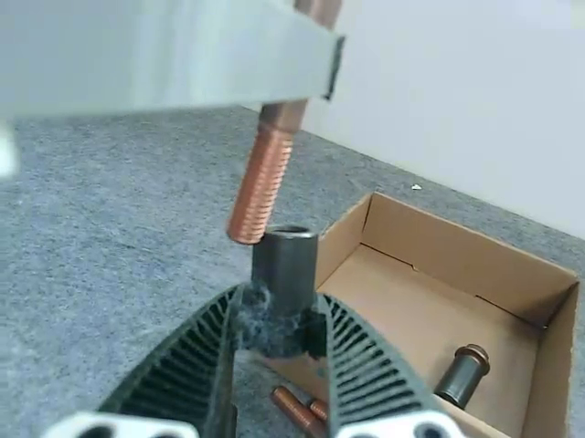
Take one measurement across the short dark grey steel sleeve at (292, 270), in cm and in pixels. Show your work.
Real size ≈ 1.7 cm
Edges: (252, 269), (315, 271)
Size in pixels = √((315 − 252)² + (271 − 269)²) = 63 px
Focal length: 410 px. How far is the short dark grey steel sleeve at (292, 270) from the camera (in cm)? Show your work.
Depth = focal length × real size ÷ size in pixels = 410 × 1.7 ÷ 63 = 11.1 cm
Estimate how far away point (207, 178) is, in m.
0.42
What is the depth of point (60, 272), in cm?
28.8
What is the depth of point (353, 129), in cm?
51.4
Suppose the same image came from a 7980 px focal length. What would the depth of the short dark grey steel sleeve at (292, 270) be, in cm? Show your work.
Depth = focal length × real size ÷ size in pixels = 7980 × 1.7 ÷ 63 = 215.3 cm
